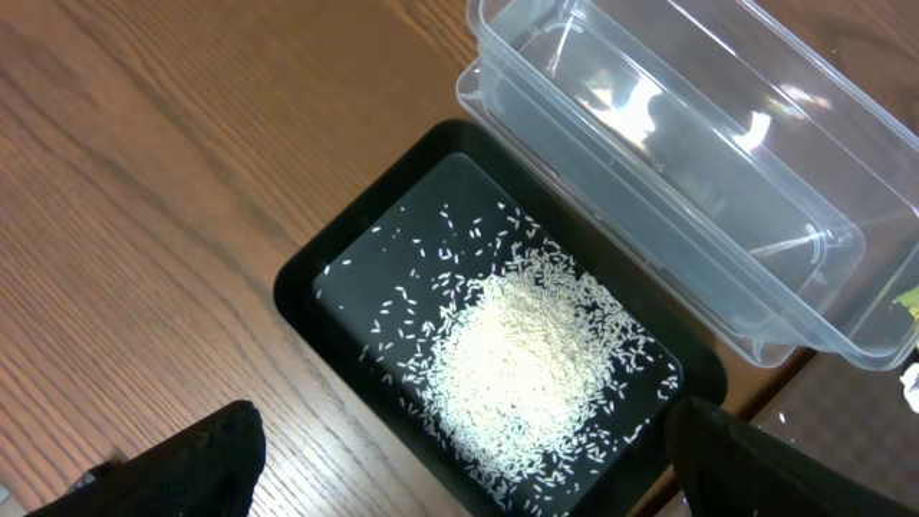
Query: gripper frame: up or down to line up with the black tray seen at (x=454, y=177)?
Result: down
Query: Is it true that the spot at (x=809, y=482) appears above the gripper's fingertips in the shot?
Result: no
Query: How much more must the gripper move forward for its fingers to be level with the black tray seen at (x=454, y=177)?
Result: 0.279 meters
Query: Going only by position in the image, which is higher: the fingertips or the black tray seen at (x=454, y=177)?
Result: the black tray seen at (x=454, y=177)
